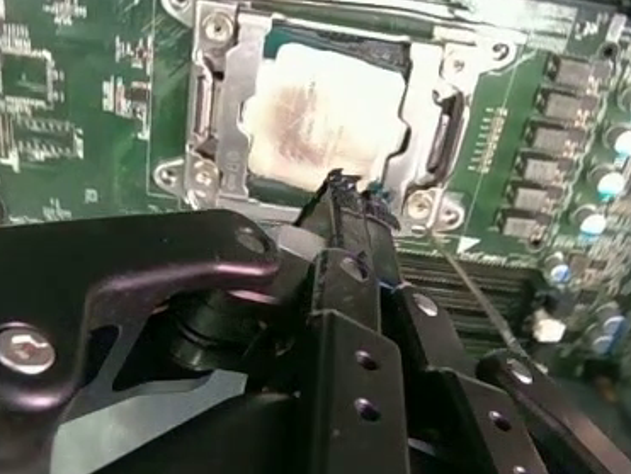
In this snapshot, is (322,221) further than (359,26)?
No

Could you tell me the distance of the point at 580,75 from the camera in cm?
19.7

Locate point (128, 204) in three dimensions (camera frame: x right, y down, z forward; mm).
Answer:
(-63, -11, 225)

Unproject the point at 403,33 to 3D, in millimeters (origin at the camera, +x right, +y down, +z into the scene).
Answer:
(25, -58, 195)

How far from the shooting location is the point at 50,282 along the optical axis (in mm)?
78

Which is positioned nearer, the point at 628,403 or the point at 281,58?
the point at 281,58

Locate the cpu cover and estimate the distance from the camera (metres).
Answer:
(215, 73), 0.199 metres

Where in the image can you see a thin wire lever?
(488,306)

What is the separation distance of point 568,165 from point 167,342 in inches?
6.19

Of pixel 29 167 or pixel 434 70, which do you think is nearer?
pixel 434 70

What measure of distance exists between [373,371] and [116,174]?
153 millimetres

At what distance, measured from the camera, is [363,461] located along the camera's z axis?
72 millimetres

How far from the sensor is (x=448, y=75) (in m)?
0.198

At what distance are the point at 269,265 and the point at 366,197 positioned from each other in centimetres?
5.4

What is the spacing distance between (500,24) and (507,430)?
13.8 cm

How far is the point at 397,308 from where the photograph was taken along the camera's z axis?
0.421ft

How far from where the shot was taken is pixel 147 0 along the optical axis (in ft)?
0.631

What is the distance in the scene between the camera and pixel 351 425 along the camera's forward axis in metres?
0.077

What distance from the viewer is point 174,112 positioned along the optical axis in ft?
0.686
